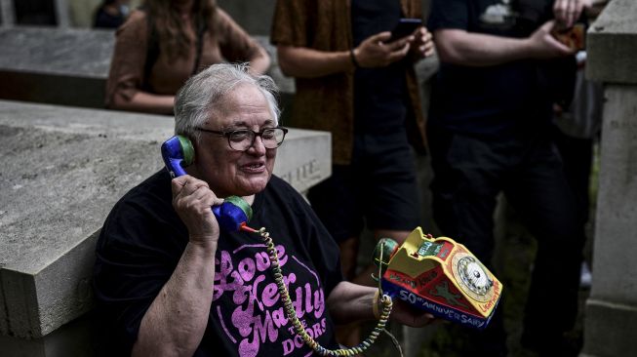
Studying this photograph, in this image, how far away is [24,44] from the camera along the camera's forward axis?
5738 millimetres

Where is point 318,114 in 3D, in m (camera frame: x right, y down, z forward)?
(0.00, -0.30, 3.79)

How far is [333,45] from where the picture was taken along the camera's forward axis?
3.71 m

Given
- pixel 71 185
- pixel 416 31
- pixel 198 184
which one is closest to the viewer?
pixel 198 184

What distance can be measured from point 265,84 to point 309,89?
4.45 feet

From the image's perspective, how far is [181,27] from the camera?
3771 mm

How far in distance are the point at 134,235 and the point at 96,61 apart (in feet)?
10.6

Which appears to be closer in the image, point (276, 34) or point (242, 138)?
point (242, 138)

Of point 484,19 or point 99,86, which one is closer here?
point 484,19

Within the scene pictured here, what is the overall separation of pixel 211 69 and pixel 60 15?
9711mm

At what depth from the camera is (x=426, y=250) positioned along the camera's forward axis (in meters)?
2.27

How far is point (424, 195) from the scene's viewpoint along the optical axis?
4598 mm

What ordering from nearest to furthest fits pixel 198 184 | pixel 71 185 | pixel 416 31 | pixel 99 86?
1. pixel 198 184
2. pixel 71 185
3. pixel 416 31
4. pixel 99 86

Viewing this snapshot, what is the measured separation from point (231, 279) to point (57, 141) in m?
1.10

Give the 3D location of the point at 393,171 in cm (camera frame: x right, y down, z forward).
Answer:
(34, -3, 373)

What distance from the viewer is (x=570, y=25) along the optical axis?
3623 millimetres

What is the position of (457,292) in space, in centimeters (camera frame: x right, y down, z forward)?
(37, 30, 220)

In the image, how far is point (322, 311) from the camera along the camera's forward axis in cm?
252

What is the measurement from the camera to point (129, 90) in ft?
12.5

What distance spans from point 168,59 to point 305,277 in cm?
168

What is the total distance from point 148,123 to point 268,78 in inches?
41.2

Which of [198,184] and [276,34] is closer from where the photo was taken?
[198,184]

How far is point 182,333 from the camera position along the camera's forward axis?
2070 millimetres
